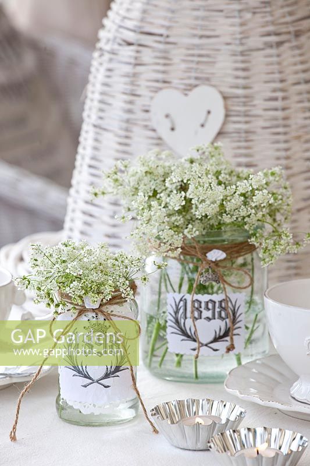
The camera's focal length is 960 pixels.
Camera-wise, the white heart ornament at pixel (188, 117) or the twine bow at pixel (79, 314), which is closer?
Answer: twine bow
The cow parsley bouquet at pixel (202, 201) — depth, in centimeters?
Answer: 84.8
If I'm looking through this camera, how far away is the tealight candle at pixel (259, 451), in centimeters?
Answer: 73.5
Quick one: the large glass jar at pixel (208, 314) or the silver fluted tealight holder at pixel (192, 427), which is farther out from the camera?
Answer: large glass jar
